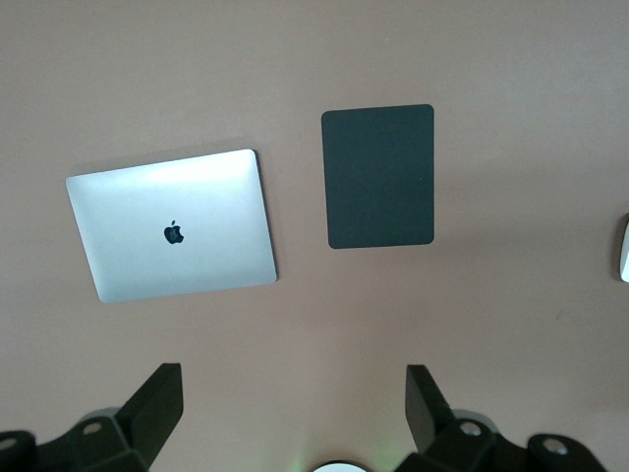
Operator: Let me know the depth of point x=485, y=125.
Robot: 55.3 centimeters.
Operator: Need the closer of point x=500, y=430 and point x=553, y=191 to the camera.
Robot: Point x=553, y=191.
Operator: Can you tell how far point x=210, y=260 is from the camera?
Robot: 61.2 centimeters.
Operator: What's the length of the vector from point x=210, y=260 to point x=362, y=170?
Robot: 27.7 centimeters.
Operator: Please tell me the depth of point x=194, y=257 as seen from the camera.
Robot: 61.2 centimeters.
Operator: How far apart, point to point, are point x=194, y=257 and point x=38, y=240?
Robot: 26.4 centimeters.
